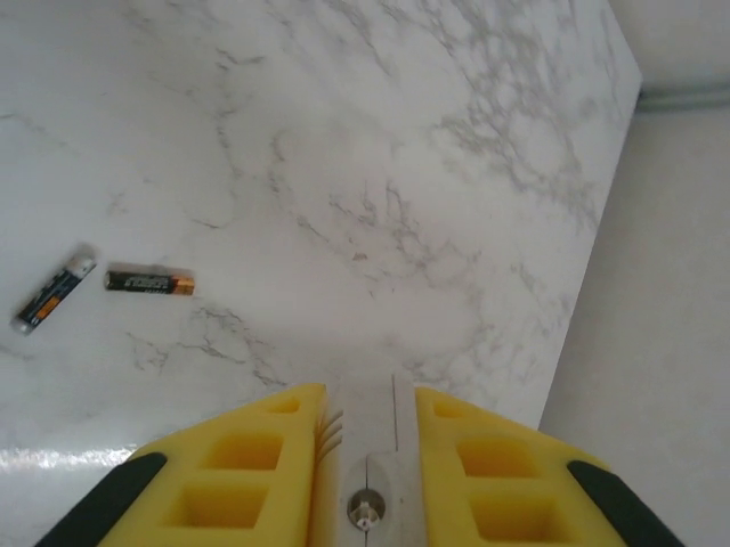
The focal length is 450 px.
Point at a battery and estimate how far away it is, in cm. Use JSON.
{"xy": [132, 282], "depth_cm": 22.3}
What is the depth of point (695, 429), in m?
0.545
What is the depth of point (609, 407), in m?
0.612
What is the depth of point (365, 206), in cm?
33.0
